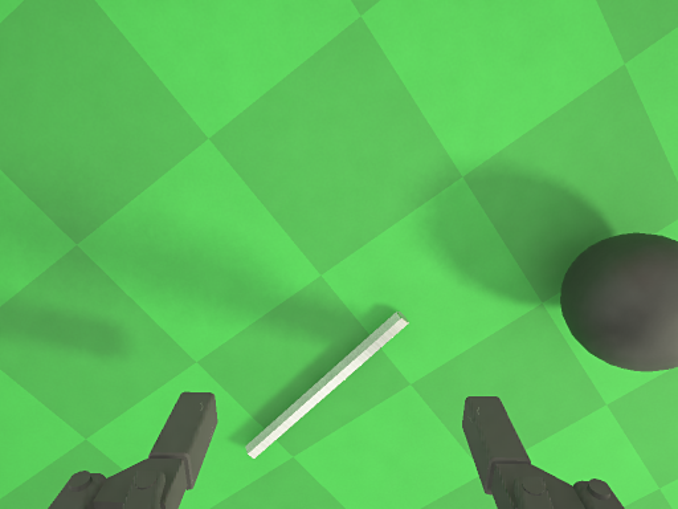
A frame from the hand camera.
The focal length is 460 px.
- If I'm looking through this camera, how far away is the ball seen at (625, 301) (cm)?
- about 11.8cm
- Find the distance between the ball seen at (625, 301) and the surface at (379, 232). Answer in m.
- about 0.069m
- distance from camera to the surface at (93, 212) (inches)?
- about 5.4in
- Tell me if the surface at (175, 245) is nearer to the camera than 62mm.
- nope
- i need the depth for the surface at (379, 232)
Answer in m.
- about 0.143m
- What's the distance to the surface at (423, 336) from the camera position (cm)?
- about 15.7cm
